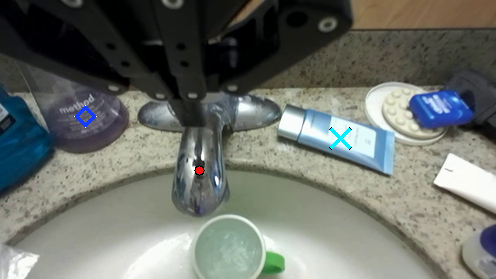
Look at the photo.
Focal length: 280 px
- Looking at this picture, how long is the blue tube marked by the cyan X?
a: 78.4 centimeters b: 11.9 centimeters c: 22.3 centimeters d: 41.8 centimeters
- b
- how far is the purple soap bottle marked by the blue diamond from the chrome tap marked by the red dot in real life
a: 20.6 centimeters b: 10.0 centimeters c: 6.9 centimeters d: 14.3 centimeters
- d
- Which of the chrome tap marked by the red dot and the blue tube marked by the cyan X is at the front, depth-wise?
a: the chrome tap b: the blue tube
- a
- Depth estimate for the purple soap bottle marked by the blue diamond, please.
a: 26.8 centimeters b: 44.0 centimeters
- a
